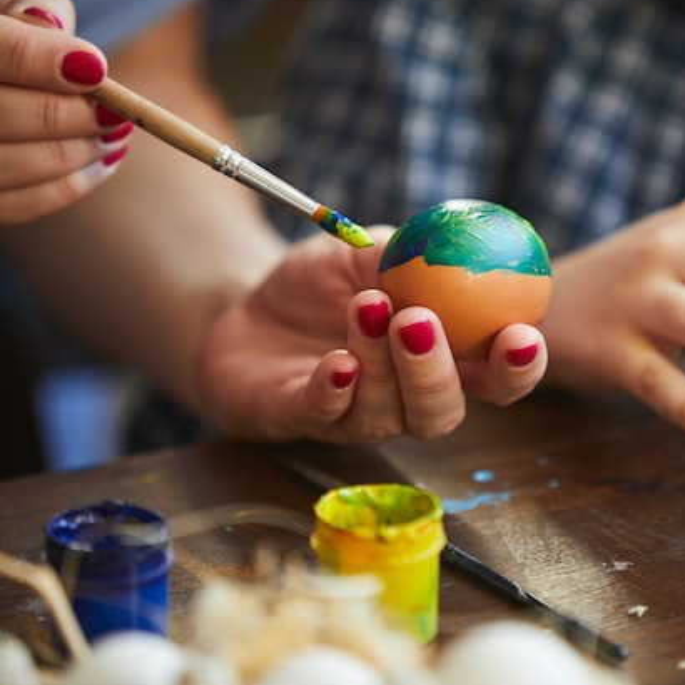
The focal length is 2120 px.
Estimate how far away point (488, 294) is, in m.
0.61
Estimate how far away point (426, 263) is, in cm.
60.9
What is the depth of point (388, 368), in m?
0.62
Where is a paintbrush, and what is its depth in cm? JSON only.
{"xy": [497, 582], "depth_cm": 58.4}
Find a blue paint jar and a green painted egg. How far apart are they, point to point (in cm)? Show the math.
Blue paint jar: pixel (112, 565), depth ≈ 53.4 cm
Green painted egg: pixel (468, 271), depth ≈ 60.9 cm
Difference across the image ≈ 11.6 cm
Depth difference = 60.9 - 53.4 = 7.5 cm
Total distance = √(difference across the image² + depth difference²) = √(11.6² + 7.5²) = 13.8 cm
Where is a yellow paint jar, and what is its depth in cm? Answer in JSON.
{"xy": [386, 547], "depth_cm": 53.7}
